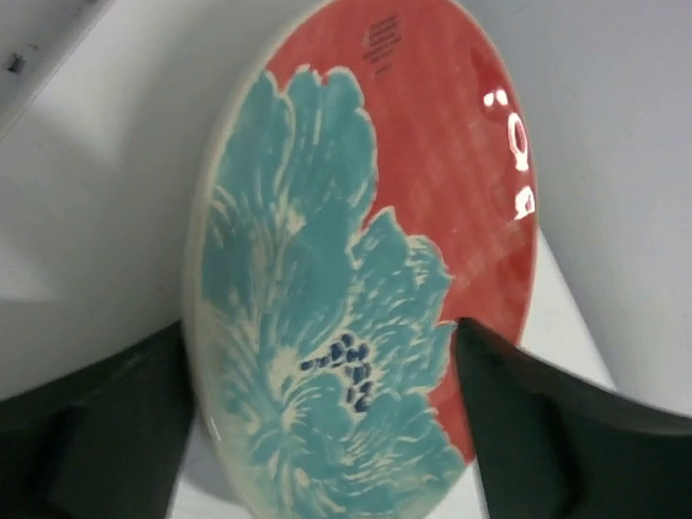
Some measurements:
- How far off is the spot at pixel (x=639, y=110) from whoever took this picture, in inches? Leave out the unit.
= 11.8
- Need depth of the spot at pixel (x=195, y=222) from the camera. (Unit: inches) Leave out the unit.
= 4.7
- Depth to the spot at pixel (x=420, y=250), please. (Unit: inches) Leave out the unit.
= 8.7
